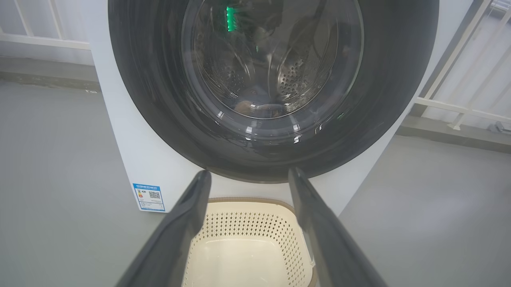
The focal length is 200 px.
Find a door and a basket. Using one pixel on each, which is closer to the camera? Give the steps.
Door: at (152, 100), depth ≈ 30.6 cm
Basket: at (246, 205), depth ≈ 47.5 cm
Compare the depths: 30.6 < 47.5
Closer: door
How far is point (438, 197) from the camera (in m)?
0.753
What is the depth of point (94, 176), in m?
0.605
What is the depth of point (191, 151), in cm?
36.1
